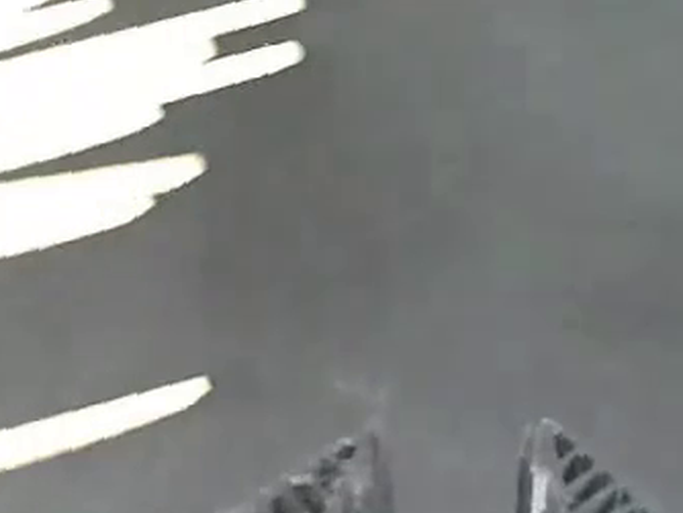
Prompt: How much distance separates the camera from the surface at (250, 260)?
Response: Maybe 9.0 in.

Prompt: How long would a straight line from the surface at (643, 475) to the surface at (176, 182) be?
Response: It comes to 5.4 in.

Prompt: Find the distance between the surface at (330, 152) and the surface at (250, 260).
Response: About 1.3 in, straight-line.

